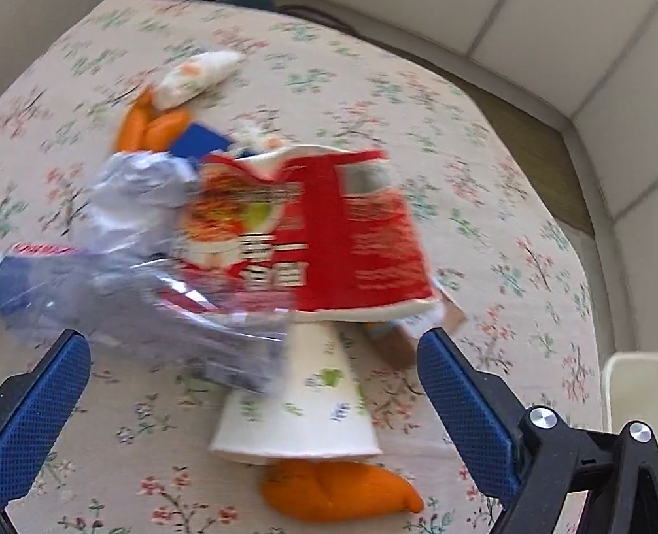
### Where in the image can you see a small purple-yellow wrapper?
small purple-yellow wrapper not found

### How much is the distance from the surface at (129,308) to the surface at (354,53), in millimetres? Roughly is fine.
348 mm

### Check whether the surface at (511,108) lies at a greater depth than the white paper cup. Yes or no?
yes

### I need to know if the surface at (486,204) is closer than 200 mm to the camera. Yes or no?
no

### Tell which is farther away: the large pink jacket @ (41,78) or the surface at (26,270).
no large pink jacket visible

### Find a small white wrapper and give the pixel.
(197,74)

